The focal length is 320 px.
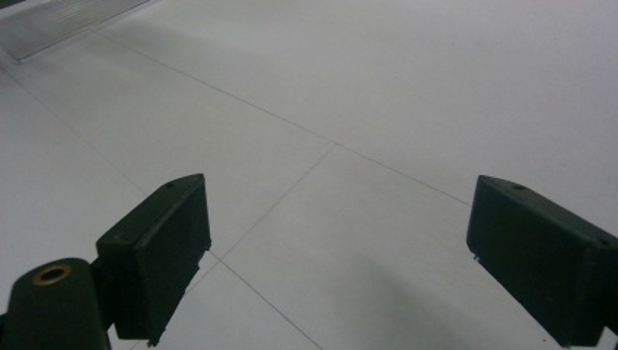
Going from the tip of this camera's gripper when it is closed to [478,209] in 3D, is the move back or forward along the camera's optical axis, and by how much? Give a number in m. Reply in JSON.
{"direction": "back", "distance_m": 0.023}

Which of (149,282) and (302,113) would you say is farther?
(302,113)

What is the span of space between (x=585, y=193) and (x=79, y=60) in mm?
405

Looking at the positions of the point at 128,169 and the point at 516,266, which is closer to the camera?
the point at 516,266

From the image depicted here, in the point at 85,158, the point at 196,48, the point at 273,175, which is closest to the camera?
the point at 273,175

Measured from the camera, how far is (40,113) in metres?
0.253

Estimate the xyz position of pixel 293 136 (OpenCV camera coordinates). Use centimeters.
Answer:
(-0.9, -2.4, 20.0)

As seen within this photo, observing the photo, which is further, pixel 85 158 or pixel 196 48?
pixel 196 48

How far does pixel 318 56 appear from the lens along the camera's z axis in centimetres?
25.9

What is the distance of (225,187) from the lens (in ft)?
0.589

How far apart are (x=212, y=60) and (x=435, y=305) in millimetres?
252

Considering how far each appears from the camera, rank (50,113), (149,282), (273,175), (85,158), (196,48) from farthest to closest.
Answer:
(196,48) > (50,113) > (85,158) > (273,175) > (149,282)

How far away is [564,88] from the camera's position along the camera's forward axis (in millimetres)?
201

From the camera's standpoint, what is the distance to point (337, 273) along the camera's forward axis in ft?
0.457

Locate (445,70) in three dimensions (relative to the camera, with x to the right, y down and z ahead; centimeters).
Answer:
(9.9, -7.5, 22.7)

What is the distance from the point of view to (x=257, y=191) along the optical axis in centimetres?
17.5

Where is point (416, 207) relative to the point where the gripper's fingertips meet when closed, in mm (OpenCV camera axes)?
(44, 10, 44)

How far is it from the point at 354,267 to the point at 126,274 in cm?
9.9

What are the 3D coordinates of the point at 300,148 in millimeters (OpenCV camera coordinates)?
(-4, -16, 193)

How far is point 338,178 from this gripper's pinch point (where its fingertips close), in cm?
6.2

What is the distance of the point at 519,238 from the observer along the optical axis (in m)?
0.076

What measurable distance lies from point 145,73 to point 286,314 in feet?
0.801

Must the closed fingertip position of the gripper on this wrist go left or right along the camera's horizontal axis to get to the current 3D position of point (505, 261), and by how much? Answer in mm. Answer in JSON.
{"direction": "right", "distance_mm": 42}

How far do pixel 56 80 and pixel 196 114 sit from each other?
0.163 metres

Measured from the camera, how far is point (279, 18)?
315mm

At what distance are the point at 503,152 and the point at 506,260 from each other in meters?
0.113

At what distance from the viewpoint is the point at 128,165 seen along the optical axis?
20.1 centimetres
